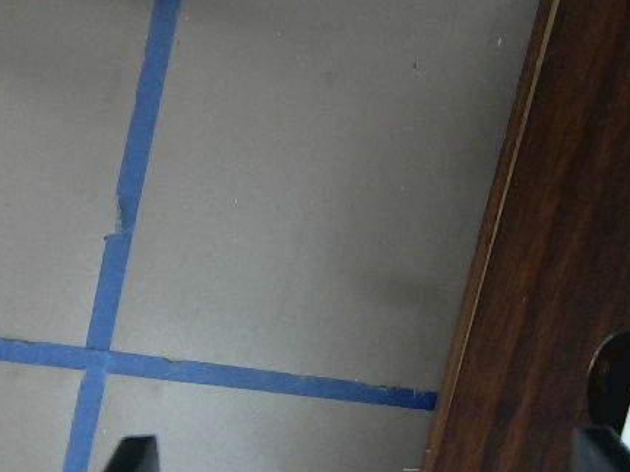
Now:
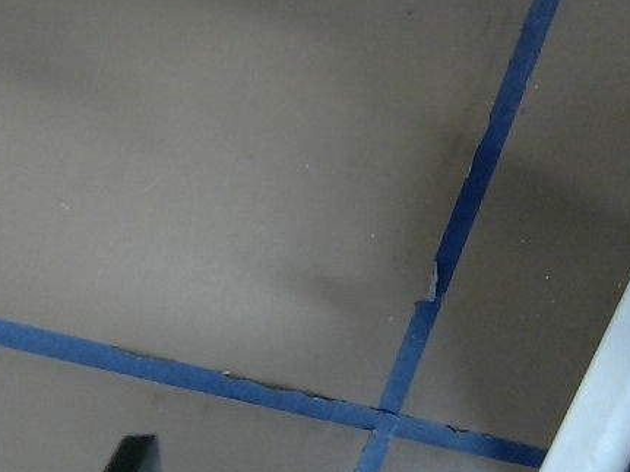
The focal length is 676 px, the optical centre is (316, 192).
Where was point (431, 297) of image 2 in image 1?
[120, 230]
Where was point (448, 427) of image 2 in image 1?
[163, 359]
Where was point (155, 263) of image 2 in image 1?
out of view
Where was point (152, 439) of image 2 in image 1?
on the gripper
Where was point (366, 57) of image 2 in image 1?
[6, 1]
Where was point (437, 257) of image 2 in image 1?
[118, 191]
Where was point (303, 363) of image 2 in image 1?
out of view
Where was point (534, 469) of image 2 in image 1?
[261, 392]
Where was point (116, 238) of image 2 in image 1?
out of view
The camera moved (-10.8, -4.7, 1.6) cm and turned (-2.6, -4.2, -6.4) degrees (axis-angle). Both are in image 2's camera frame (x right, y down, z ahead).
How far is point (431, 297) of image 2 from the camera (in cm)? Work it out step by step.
Same point in image 1: (120, 230)
Lens distortion: small
Without the rotation = (120, 230) rotated by (2.6, 4.2, 6.4) degrees = (171, 180)
Disparity in x = 171 - 431 = -260 px
Pixels from centre = 171 - 316 = -145 px
Depth = (focal length * move right - pixels from centre * move ahead) / disparity = (676 * (-10.8) - (-145) * 1.6) / (-260) = (-7300.8 - (-232)) / (-260) = -7068.8 / (-260) = 27.2 cm
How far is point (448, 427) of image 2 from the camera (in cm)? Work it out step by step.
Same point in image 1: (163, 359)
Lens distortion: small
Without the rotation = (163, 359) rotated by (2.6, 4.2, 6.4) degrees = (200, 310)
Disparity in x = 200 - 448 = -248 px
Pixels from centre = 200 - 316 = -116 px
Depth = (focal length * move right - pixels from centre * move ahead) / disparity = (676 * (-10.8) - (-116) * 1.6) / (-248) = (-7300.8 - (-185.6)) / (-248) = -7115.2 / (-248) = 28.7 cm
